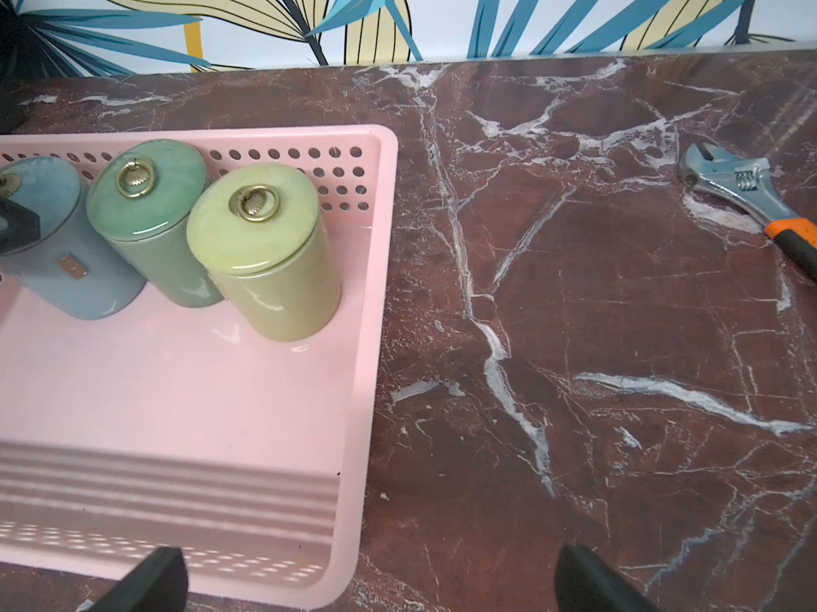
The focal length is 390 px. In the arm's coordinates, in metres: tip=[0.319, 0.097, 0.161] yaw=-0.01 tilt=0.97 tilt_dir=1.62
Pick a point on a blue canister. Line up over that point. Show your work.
Blue canister: at (70, 267)
Going straight down, the gripper lands at: (394, 573)
Offset right in the picture ≈ -0.217 m
Offset up in the picture ≈ 0.171 m
Picture right, in the arm's axes = (cos(yaw), sin(yaw)) = (cos(-0.01), sin(-0.01)) = (1.000, -0.010)
Picture up, in the arm's axes = (-sin(yaw), cos(yaw)) = (0.010, 1.000)
Move = offset right × picture right + offset up × picture up = -0.217 × (1.000, -0.010) + 0.171 × (0.010, 1.000) = (-0.215, 0.173) m
New position = tip + move = (0.319, 0.097) + (-0.215, 0.173) = (0.104, 0.270) m
Length of the move = √((-0.215)² + 0.173²) = 0.276 m
Lined up before moving (within 0.02 m)? 0.276 ≥ 0.02, so no
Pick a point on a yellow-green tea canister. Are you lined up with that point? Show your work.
Yellow-green tea canister: at (259, 245)
Going straight down, the gripper lands at: (394, 573)
Offset right in the picture ≈ -0.065 m
Offset up in the picture ≈ 0.145 m
Picture right, in the arm's axes = (cos(yaw), sin(yaw)) = (cos(-0.01), sin(-0.01)) = (1.000, -0.010)
Picture up, in the arm's axes = (-sin(yaw), cos(yaw)) = (0.010, 1.000)
Move = offset right × picture right + offset up × picture up = -0.065 × (1.000, -0.010) + 0.145 × (0.010, 1.000) = (-0.064, 0.146) m
New position = tip + move = (0.319, 0.097) + (-0.064, 0.146) = (0.255, 0.243) m
Length of the move = √((-0.064)² + 0.146²) = 0.159 m
Lined up (within 0.02 m)? 0.159 ≥ 0.02, so no
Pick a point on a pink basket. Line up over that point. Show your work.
Pink basket: at (46, 439)
Going straight down, the gripper lands at: (394, 573)
Offset right in the picture ≈ -0.247 m
Offset up in the picture ≈ 0.078 m
Picture right, in the arm's axes = (cos(yaw), sin(yaw)) = (cos(-0.01), sin(-0.01)) = (1.000, -0.010)
Picture up, in the arm's axes = (-sin(yaw), cos(yaw)) = (0.010, 1.000)
Move = offset right × picture right + offset up × picture up = -0.247 × (1.000, -0.010) + 0.078 × (0.010, 1.000) = (-0.246, 0.080) m
New position = tip + move = (0.319, 0.097) + (-0.246, 0.080) = (0.073, 0.177) m
Length of the move = √((-0.246)² + 0.080²) = 0.259 m
Lined up before moving (within 0.02 m)? 0.259 ≥ 0.02, so no
